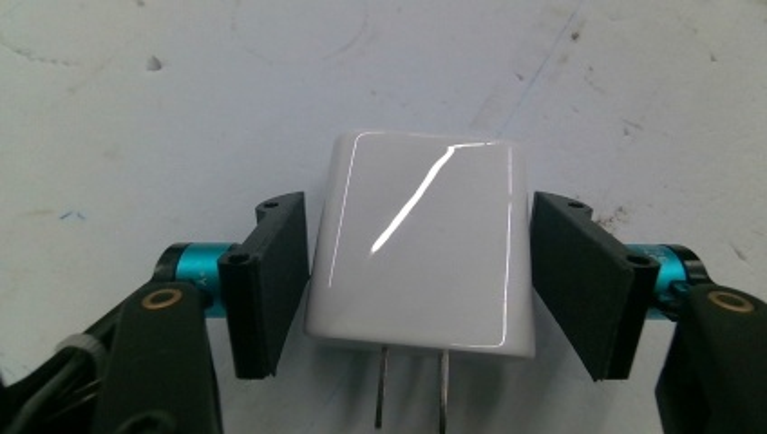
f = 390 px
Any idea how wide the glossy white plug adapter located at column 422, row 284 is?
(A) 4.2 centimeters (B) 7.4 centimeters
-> (A) 4.2 centimeters
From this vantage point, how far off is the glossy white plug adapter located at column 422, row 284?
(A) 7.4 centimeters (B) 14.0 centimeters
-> (A) 7.4 centimeters
